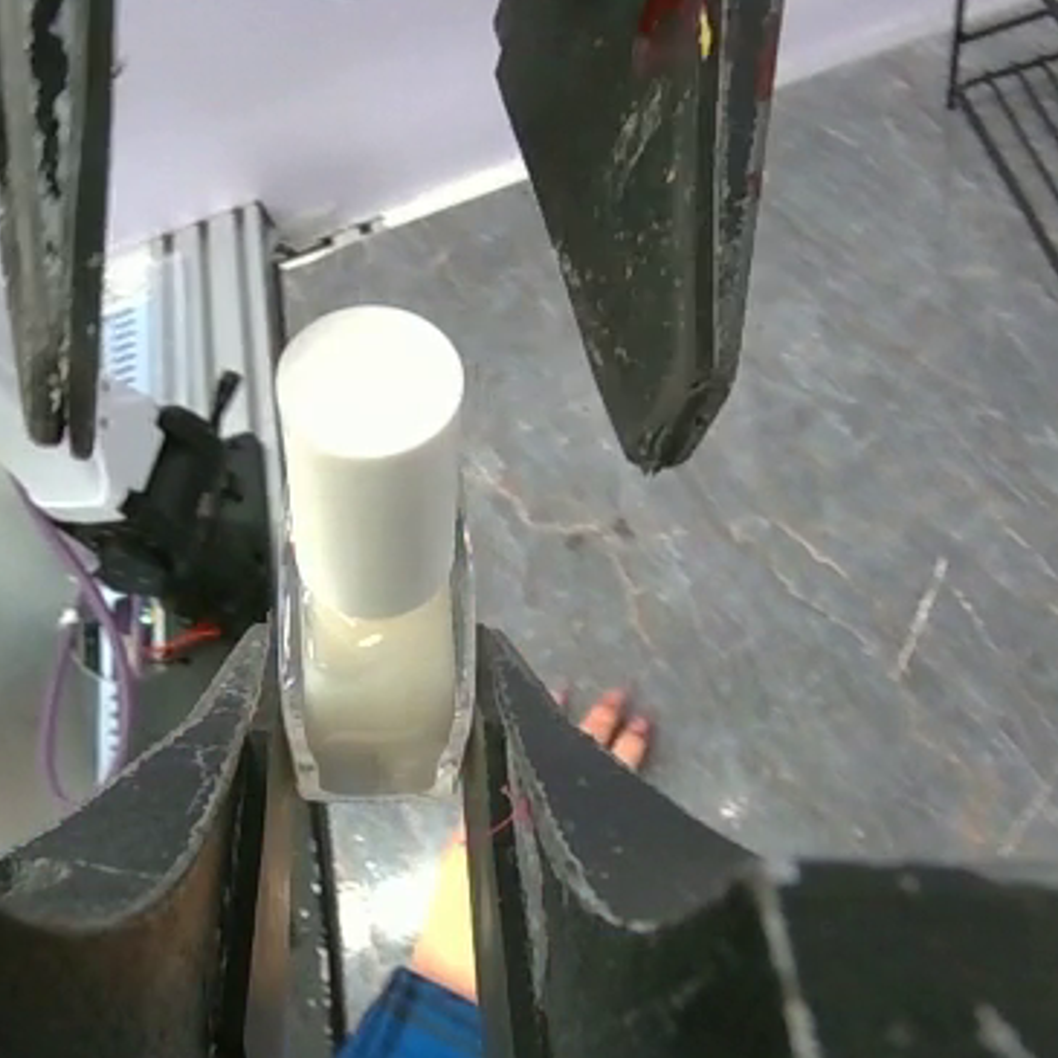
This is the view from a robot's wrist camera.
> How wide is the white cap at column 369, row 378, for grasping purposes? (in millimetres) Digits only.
15
